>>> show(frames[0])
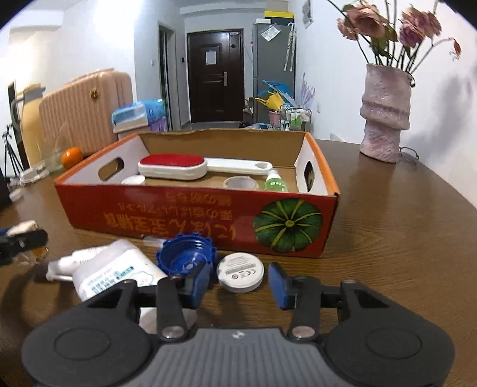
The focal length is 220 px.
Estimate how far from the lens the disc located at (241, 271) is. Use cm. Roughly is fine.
about 17 cm
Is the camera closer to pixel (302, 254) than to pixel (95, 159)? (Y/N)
Y
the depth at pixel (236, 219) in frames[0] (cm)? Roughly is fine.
about 19 cm
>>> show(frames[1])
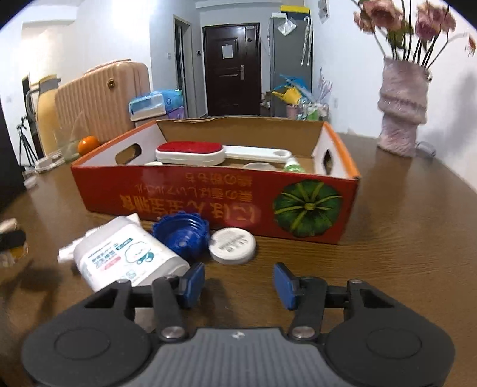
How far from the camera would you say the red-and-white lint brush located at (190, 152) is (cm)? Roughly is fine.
about 34 cm
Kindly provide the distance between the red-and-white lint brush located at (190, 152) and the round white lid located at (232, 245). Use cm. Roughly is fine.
about 21 cm
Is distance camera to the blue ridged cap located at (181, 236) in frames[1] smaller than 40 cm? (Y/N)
Y
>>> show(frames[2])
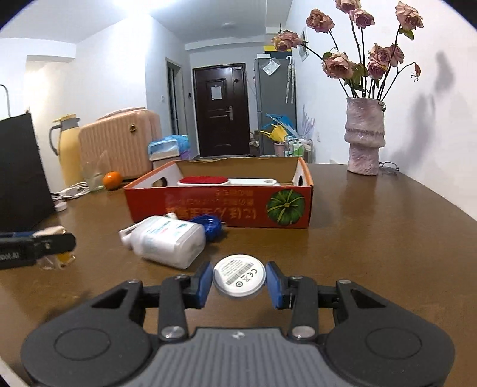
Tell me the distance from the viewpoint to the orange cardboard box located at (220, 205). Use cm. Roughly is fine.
about 34 cm
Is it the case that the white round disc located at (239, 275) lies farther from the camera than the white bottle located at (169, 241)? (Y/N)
N
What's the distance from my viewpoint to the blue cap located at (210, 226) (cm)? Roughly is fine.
about 32 cm
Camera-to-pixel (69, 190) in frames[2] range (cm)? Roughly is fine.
about 58 cm
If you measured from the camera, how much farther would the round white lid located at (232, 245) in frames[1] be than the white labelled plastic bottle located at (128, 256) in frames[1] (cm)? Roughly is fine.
about 5 cm
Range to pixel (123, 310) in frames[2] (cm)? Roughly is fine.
about 6 cm
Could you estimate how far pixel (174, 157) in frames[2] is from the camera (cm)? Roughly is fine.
about 64 cm
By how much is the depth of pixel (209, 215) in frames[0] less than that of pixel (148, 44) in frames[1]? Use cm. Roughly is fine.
172 cm
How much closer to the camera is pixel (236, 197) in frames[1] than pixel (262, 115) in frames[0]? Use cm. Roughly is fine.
261 cm
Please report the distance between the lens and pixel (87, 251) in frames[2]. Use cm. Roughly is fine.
about 31 cm
